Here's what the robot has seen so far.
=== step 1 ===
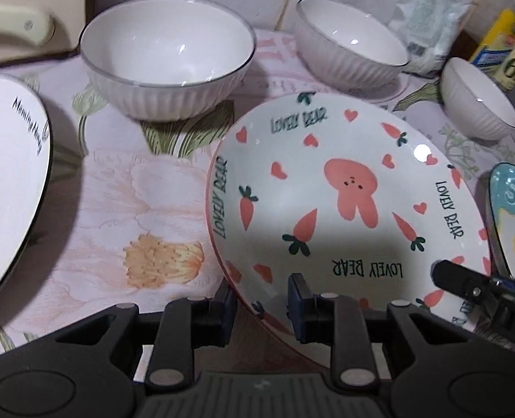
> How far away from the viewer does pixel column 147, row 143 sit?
The depth is 208 millimetres.
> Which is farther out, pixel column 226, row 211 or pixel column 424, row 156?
Pixel column 424, row 156 is farther.
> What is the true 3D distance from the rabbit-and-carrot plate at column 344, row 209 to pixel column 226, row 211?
Around 85 millimetres.
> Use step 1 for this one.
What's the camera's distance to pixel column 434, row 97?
Maybe 353 millimetres.
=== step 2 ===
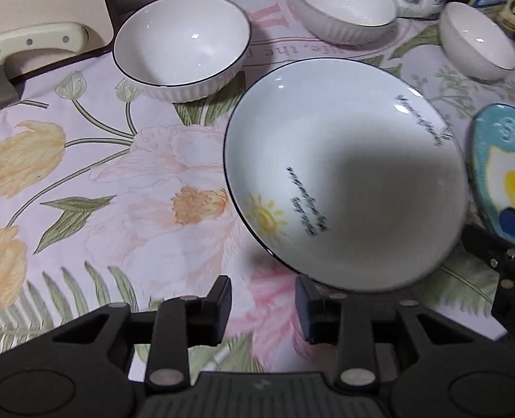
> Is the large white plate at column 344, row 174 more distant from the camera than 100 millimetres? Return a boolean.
True
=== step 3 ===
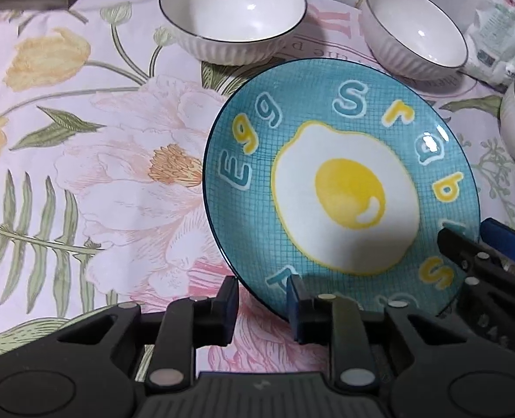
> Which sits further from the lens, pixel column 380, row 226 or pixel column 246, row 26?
Pixel column 246, row 26 lies farther out.
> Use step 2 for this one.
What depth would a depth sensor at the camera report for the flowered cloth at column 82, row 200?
251 millimetres, roughly.
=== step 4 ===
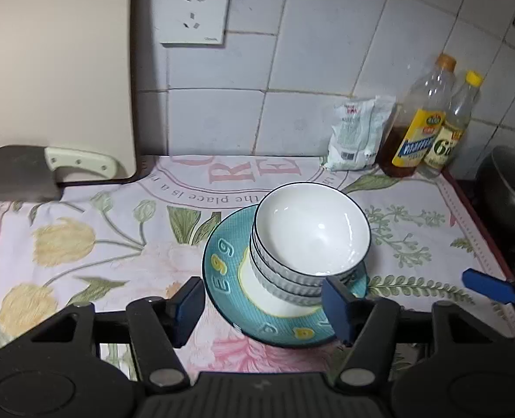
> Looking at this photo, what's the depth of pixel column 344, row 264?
Around 312 millimetres.
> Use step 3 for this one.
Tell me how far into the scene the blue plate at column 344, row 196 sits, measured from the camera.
Looks like 216 millimetres.
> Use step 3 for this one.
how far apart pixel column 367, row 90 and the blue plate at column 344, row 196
approx 91 millimetres
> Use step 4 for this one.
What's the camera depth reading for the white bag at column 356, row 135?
That's 526 millimetres.
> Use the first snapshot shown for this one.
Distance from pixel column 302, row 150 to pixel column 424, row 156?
They're about 100 millimetres apart.
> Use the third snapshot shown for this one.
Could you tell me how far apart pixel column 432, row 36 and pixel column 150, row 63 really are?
Close to 288 millimetres.
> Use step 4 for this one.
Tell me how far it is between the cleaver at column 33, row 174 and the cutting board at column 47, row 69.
Roughly 160 millimetres.
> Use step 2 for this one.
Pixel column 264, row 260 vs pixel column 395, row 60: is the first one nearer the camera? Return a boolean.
True
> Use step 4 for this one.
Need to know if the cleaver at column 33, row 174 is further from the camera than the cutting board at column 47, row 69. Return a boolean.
True
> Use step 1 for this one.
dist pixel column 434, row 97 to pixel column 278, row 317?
Somewhere around 352 millimetres.
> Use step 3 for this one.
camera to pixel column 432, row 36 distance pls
About 277 millimetres.
